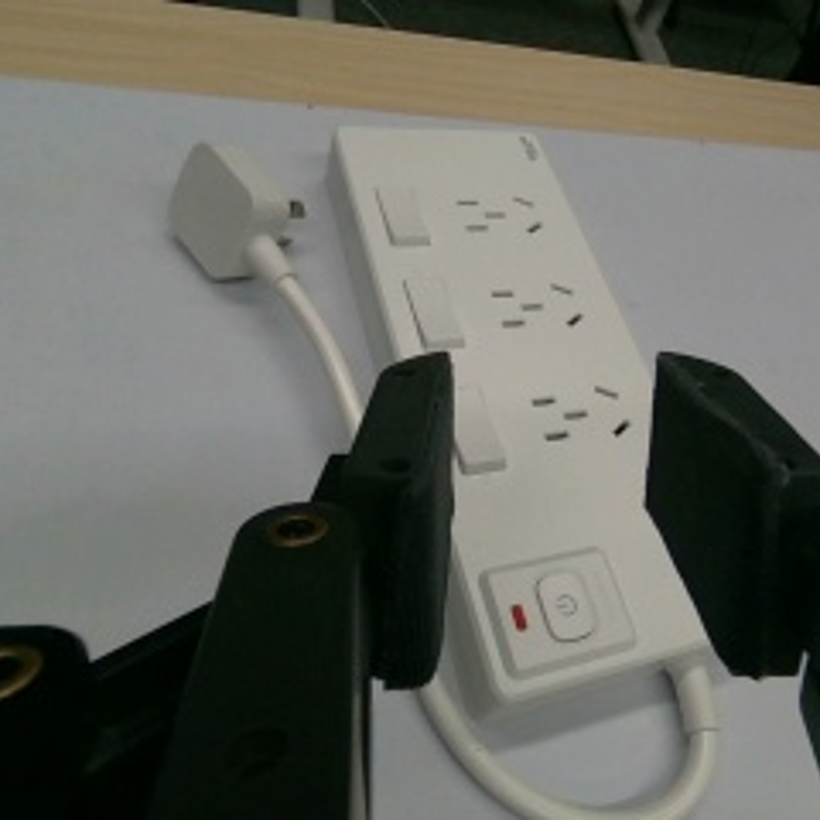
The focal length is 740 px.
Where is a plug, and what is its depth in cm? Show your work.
Position in the image: (234, 213)
Endpoints: (228, 279), (235, 149)
Size in pixels = √((235 − 228)² + (279 − 149)²) = 130 px
Real size ≈ 4.2 cm
Distance = focal length × real size / size in pixels = 740 × 4.2 / 130 = 23.9 cm
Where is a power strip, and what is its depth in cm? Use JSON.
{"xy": [480, 278], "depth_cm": 25.7}
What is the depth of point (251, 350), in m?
0.245
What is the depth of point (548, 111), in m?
0.394
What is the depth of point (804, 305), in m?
0.336
